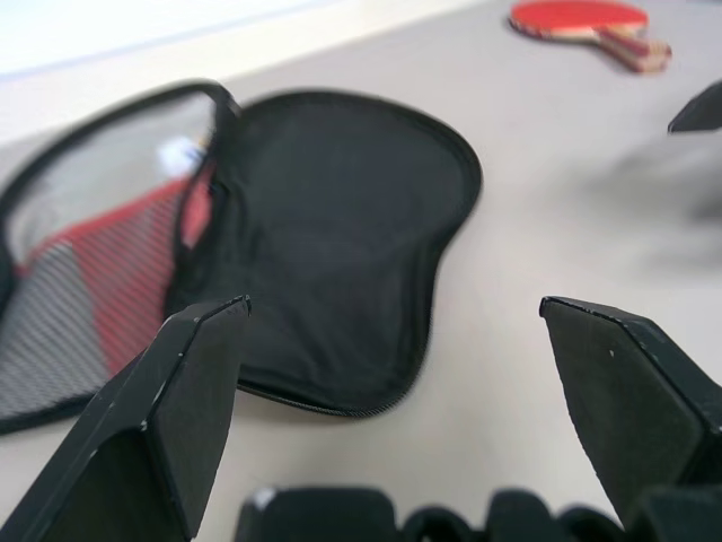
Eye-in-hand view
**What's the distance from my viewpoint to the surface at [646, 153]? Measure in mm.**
Approximately 308 millimeters.

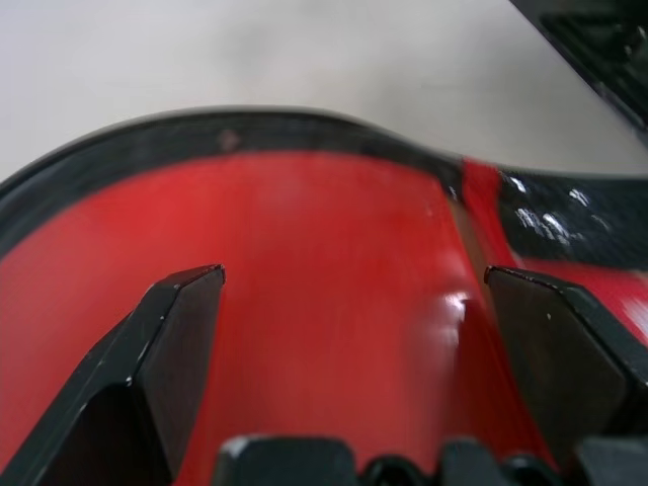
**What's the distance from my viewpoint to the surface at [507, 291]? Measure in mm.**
Approximately 93 millimeters.

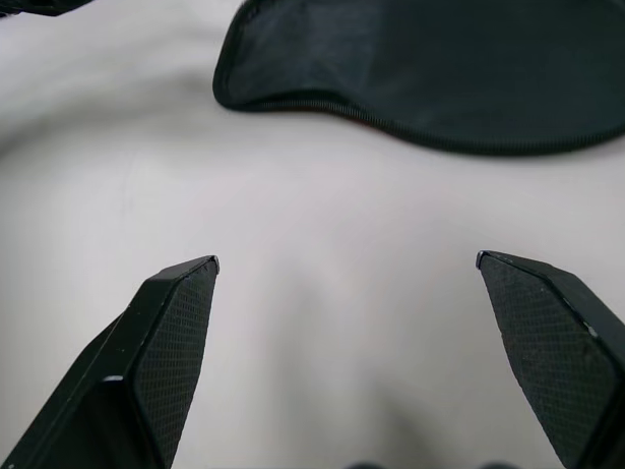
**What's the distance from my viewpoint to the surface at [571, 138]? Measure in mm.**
Approximately 192 millimeters.

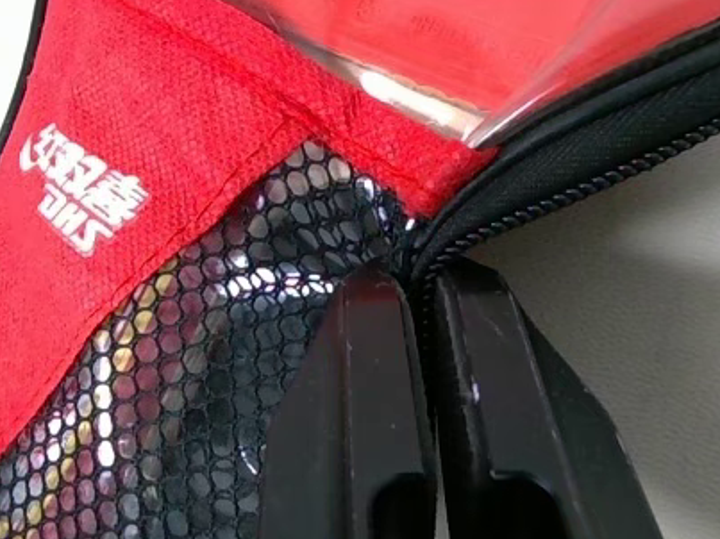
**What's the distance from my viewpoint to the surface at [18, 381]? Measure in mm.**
Approximately 123 millimeters.

